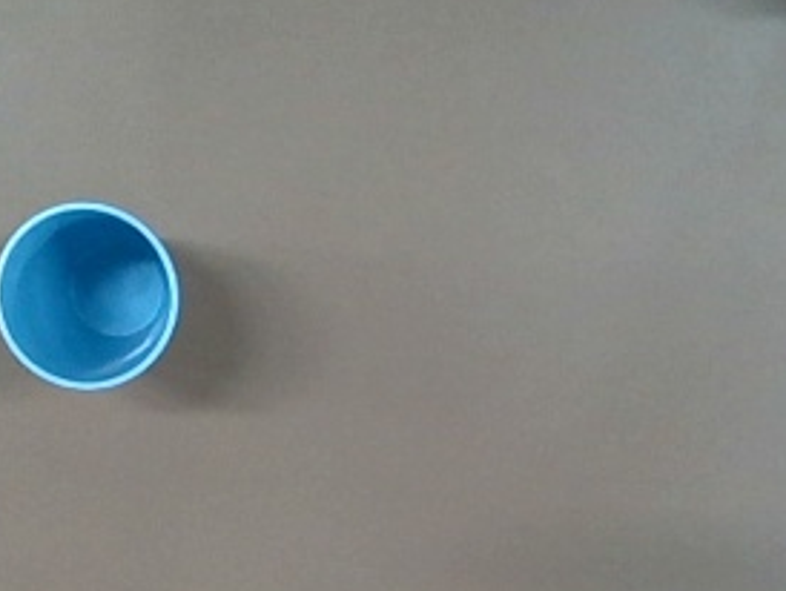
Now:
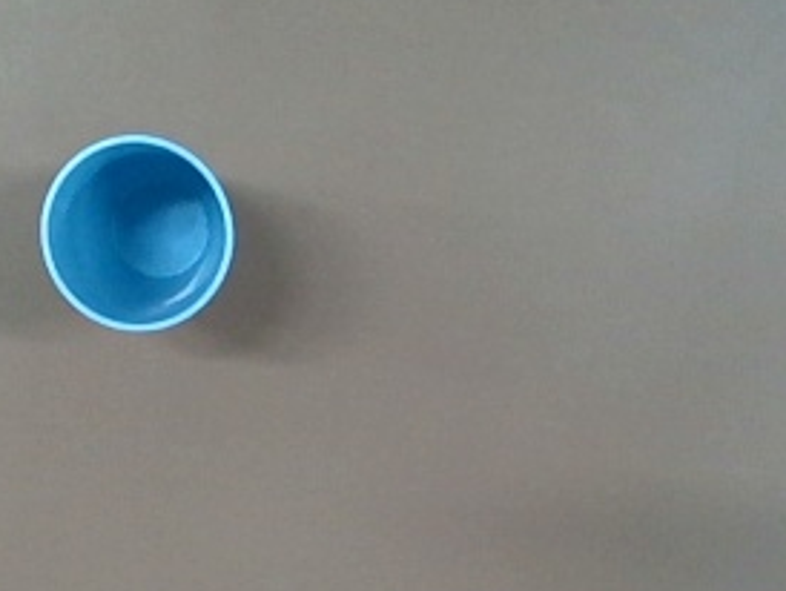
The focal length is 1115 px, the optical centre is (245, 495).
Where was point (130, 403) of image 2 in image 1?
[95, 459]
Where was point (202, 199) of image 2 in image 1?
[153, 260]
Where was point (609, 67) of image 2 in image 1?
[542, 118]
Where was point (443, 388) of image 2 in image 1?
[399, 433]
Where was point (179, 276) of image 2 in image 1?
[135, 334]
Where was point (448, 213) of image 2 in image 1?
[395, 264]
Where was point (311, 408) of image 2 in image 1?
[271, 457]
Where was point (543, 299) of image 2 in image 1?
[492, 343]
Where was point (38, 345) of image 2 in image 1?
[4, 406]
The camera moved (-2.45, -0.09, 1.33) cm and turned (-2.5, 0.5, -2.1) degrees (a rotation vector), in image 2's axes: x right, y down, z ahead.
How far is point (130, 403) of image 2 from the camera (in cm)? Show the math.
Same point in image 1: (95, 459)
Lens distortion: small
Corrected for the turn = (95, 459) rotated by (2.5, -0.5, 2.1) degrees = (87, 404)
Parallax in x = 87 - 130 = -43 px
Pixels from centre = 87 - 245 = -158 px
Depth = (focal length * move right - pixels from centre * move ahead) / parallax = (1115 * (-2.45) - (-158) * 1.33) / (-43) = (-2731.75 - (-210.14)) / (-43) = -2521.61 / (-43) = 58.6 cm
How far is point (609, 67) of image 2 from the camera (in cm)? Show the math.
Same point in image 1: (542, 118)
Lens distortion: small
Corrected for the turn = (542, 118) rotated by (2.5, -0.5, 2.1) degrees = (551, 75)
Parallax in x = 551 - 609 = -58 px
Pixels from centre = 551 - 245 = 306 px
Depth = (focal length * move right - pixels from centre * move ahead) / parallax = (1115 * (-2.45) - 306 * 1.33) / (-58) = (-2731.75 - 406.98) / (-58) = -3138.73 / (-58) = 54.1 cm
